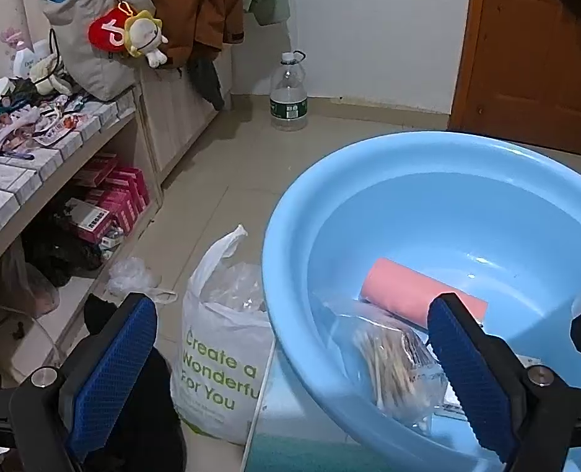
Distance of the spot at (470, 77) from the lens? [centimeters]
Close to 134.8 cm.

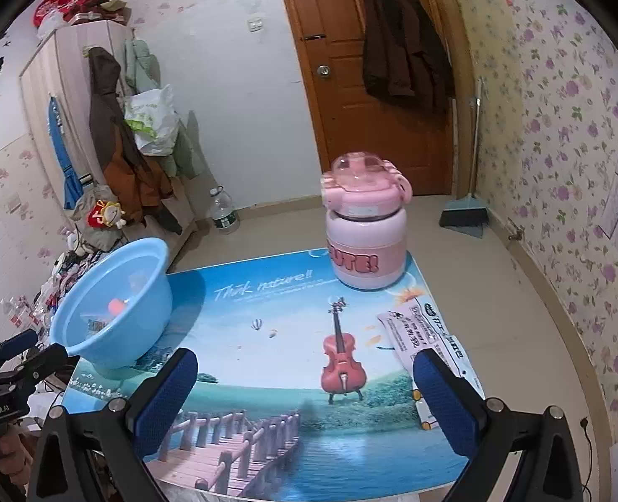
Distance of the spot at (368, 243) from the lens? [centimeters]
Close to 27.7 cm.

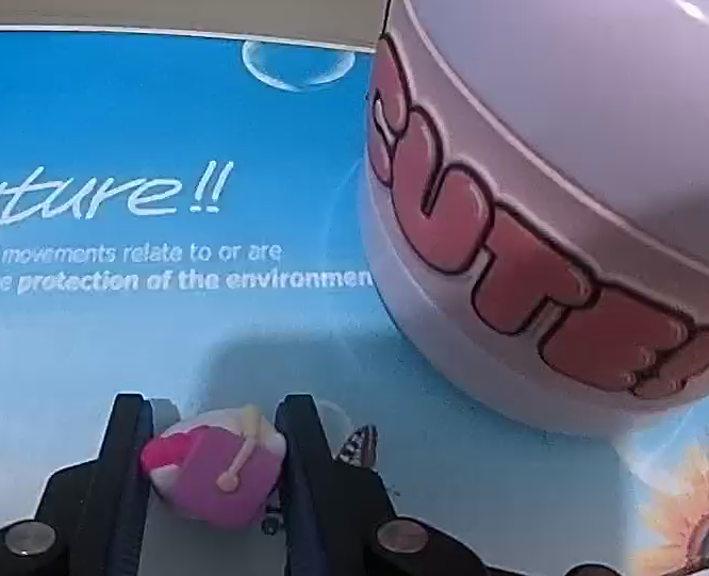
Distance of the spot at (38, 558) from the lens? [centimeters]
Close to 6.9 cm.

